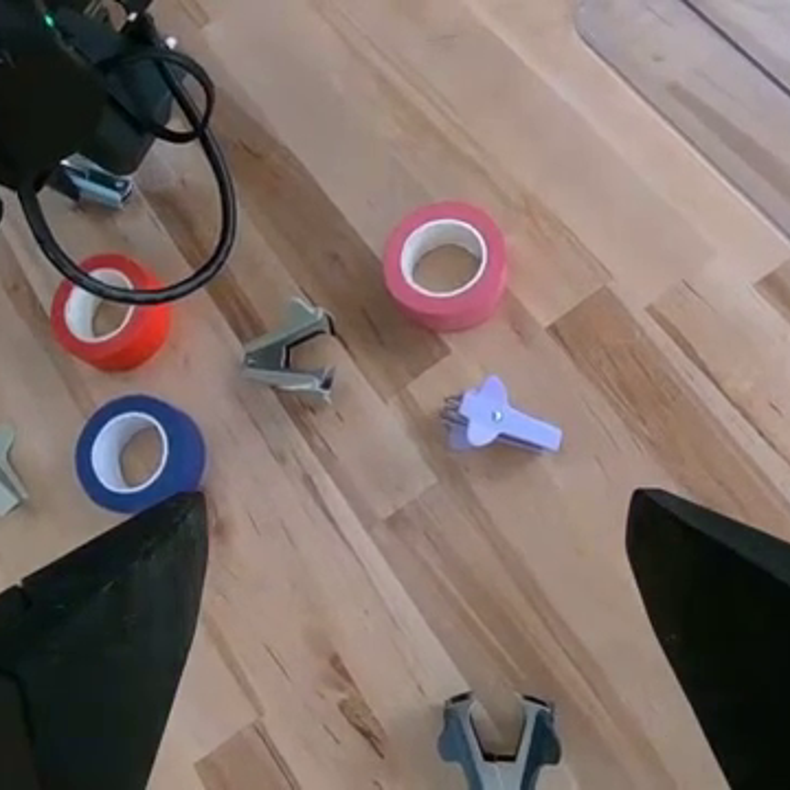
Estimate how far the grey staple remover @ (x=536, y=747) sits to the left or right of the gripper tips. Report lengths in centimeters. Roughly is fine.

6 cm right

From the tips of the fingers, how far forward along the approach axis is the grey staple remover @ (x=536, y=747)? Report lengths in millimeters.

129 mm

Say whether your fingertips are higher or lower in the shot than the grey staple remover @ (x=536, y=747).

higher

